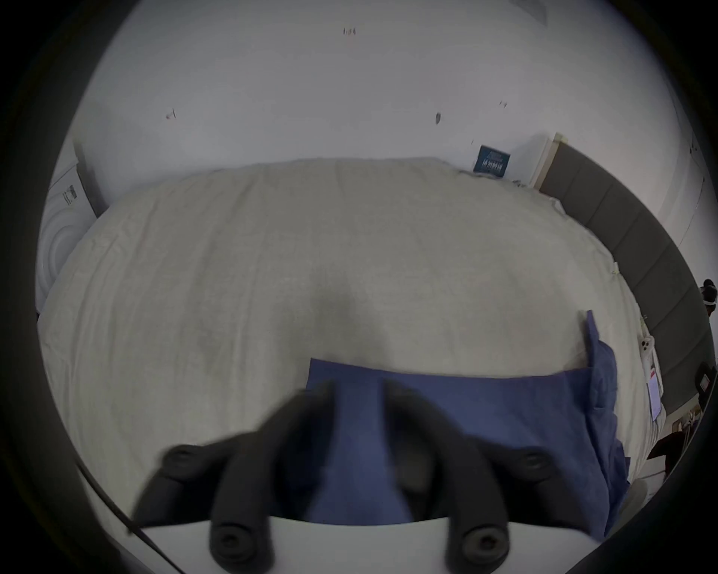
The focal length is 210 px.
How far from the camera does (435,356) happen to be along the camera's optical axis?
0.702 ft

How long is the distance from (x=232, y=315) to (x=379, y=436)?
20.4 centimetres

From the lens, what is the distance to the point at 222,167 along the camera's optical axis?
0.60m

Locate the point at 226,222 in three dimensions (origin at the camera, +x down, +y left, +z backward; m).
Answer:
(-0.124, 0.253, -0.338)

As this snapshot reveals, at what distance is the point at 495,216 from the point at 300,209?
0.44 metres

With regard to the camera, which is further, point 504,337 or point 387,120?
point 387,120

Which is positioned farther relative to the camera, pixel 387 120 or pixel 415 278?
pixel 387 120

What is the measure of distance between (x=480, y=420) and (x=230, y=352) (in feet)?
0.88

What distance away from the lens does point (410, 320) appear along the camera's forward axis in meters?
0.24

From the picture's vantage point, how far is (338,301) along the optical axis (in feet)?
0.81

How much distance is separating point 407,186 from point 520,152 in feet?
2.42

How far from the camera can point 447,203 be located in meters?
0.44

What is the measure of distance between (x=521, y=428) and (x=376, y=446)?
0.531ft

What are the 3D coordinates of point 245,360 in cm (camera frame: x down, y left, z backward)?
(7.5, 11.9, -19.1)

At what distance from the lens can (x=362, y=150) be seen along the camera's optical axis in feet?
2.15

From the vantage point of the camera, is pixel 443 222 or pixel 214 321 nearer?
pixel 214 321

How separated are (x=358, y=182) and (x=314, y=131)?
0.33 m

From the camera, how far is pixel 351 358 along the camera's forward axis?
0.679ft

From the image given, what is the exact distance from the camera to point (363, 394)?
180 millimetres

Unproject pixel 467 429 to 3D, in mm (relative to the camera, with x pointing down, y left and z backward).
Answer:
(134, -102, -154)

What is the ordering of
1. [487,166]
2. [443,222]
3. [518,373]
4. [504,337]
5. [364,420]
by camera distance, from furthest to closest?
1. [487,166]
2. [443,222]
3. [504,337]
4. [518,373]
5. [364,420]

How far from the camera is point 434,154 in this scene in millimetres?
683

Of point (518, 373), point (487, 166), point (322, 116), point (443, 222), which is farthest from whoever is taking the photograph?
point (487, 166)
